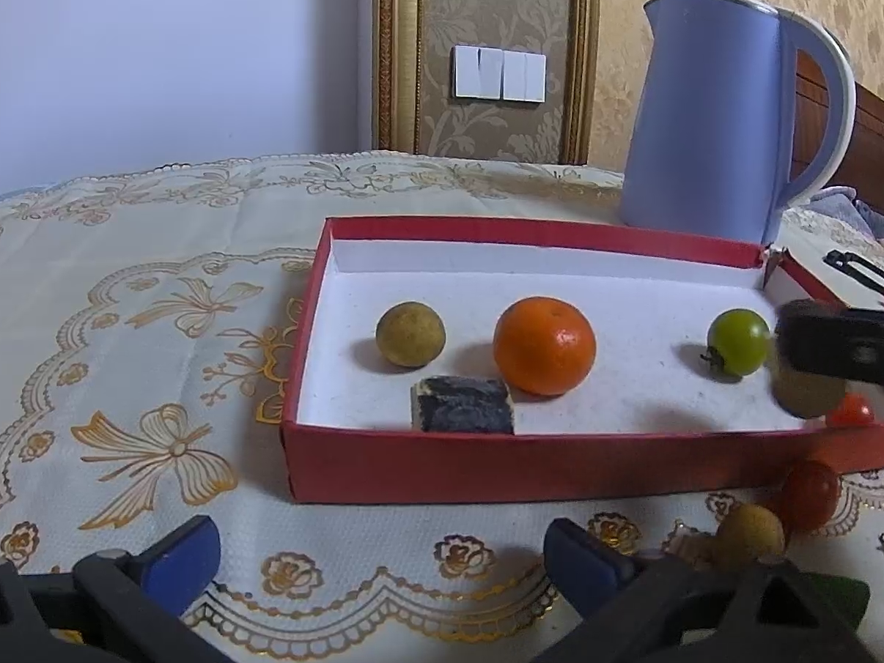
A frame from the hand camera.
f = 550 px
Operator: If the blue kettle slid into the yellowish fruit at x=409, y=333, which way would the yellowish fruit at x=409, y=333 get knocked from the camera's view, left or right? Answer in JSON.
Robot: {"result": "left"}
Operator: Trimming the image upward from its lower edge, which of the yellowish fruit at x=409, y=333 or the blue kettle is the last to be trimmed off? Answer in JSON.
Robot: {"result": "the blue kettle"}
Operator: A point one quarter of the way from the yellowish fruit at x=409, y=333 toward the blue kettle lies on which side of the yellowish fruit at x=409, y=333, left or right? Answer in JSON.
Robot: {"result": "right"}
